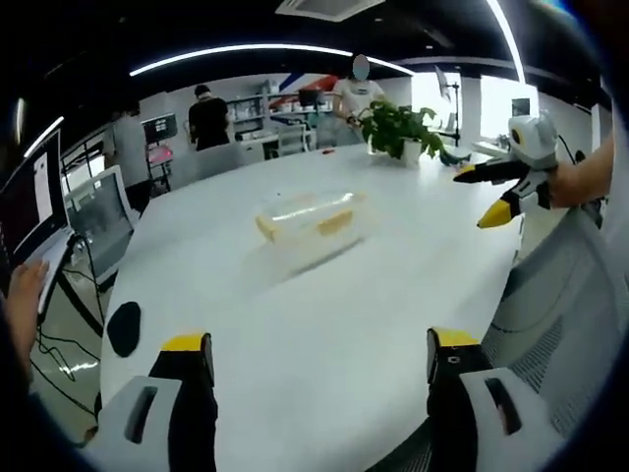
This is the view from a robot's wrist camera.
### farther from camera: the white table @ 296,324 or the potted plant @ 398,128?
the potted plant

### farther from camera: the spot at pixel 411,84 or the spot at pixel 400,113?
the spot at pixel 411,84

### farther from camera: the spot at pixel 240,220 or the spot at pixel 385,396?
the spot at pixel 240,220

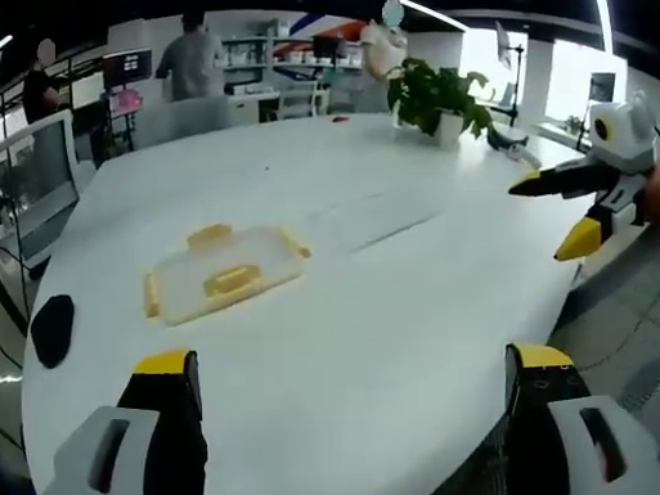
### farther from camera: the white table @ 385,301 or the spot at pixel 452,100?
the spot at pixel 452,100

### farther from camera: the spot at pixel 246,395 or the spot at pixel 526,61?
the spot at pixel 526,61

### farther from camera: the container @ 221,275 or the spot at pixel 468,408?
the container @ 221,275

